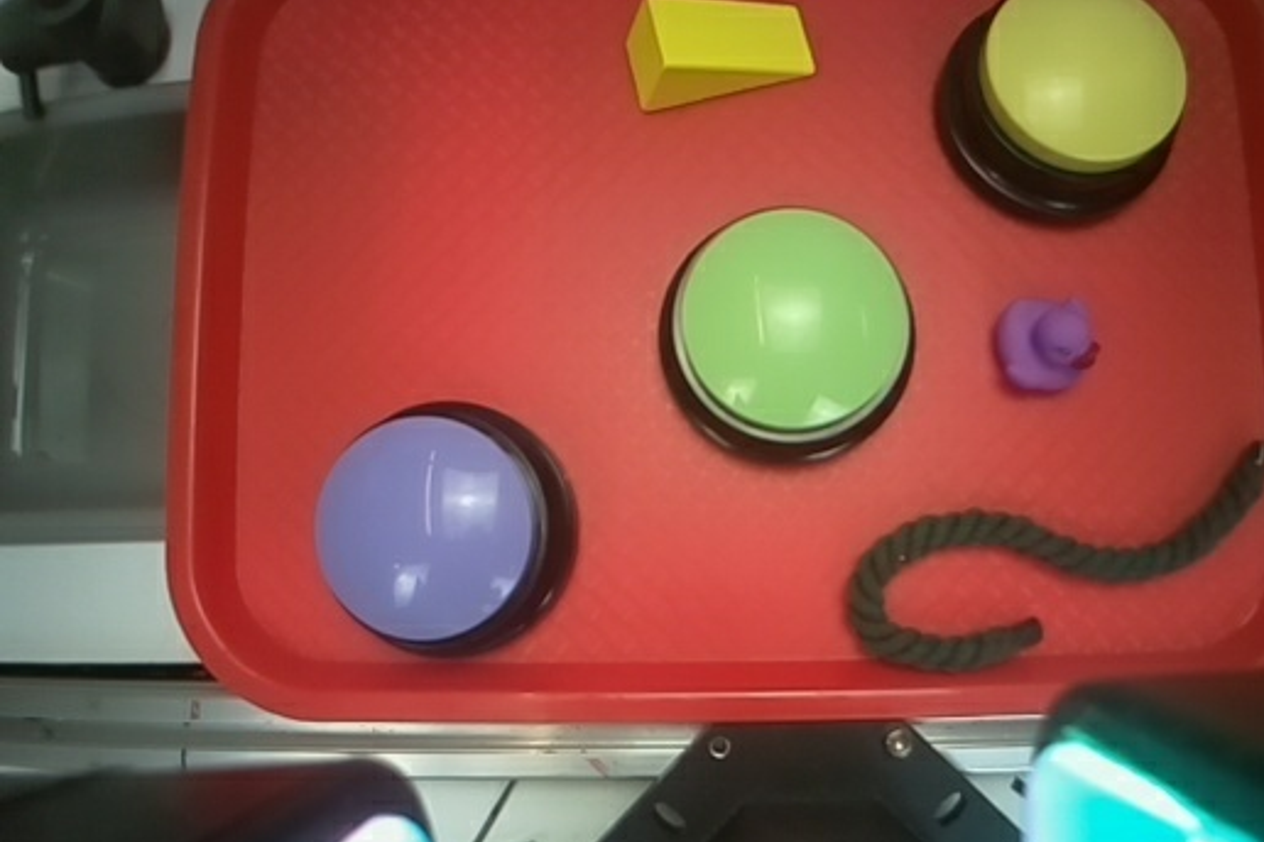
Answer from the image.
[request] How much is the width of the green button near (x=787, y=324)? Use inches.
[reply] 3.1in.
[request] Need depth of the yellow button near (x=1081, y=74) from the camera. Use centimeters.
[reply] 26.3cm.
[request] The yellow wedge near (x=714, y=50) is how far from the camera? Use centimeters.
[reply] 27.8cm.
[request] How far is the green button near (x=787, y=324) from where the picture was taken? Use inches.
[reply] 9.9in.
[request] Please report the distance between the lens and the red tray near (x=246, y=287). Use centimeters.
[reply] 28.2cm.
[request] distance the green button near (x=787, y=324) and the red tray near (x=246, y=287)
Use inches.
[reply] 7.8in.
